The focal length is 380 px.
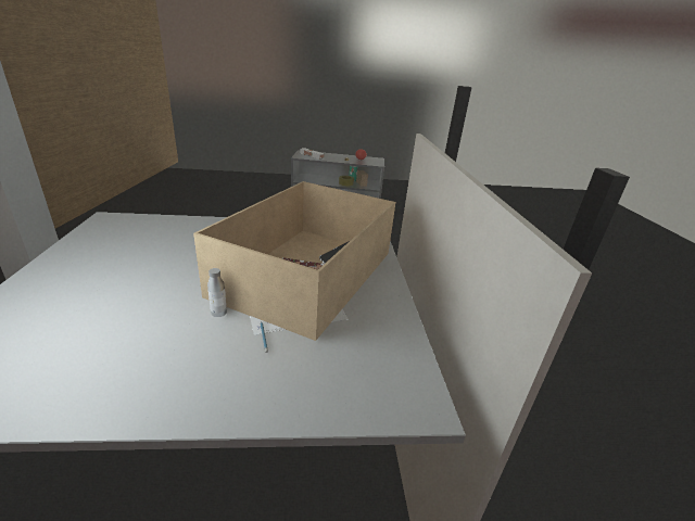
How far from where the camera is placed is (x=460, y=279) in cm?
109.4

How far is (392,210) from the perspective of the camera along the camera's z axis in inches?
55.38

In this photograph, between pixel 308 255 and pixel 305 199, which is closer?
pixel 308 255

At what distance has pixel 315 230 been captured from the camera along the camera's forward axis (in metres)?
1.62

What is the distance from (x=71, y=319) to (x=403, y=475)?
1.41 meters

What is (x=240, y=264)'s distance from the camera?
40.87 inches

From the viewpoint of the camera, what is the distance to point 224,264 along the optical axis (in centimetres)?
106.6

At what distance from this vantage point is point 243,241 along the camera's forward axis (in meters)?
1.28

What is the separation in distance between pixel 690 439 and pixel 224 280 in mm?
2485

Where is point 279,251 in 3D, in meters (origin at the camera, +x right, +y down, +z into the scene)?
(-0.263, -0.036, 1.468)

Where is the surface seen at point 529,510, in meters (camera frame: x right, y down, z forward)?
(0.768, 1.057, 1.603)

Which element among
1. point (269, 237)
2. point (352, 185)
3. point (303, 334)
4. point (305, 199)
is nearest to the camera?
point (303, 334)

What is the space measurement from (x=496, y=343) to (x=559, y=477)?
1.34 metres

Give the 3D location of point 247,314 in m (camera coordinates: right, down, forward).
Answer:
(-0.295, 0.158, 1.114)

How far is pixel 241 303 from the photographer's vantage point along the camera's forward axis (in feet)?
3.62

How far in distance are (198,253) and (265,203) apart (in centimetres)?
33.4

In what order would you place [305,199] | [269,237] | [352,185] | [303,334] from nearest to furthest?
[303,334], [269,237], [305,199], [352,185]

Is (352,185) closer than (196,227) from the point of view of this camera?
No

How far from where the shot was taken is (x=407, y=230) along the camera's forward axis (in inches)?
67.10

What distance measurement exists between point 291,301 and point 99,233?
3.191 feet

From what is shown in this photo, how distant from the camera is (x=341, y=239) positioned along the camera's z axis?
1.58 metres

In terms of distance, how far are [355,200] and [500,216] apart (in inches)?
27.26

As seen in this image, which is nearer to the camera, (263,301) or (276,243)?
(263,301)
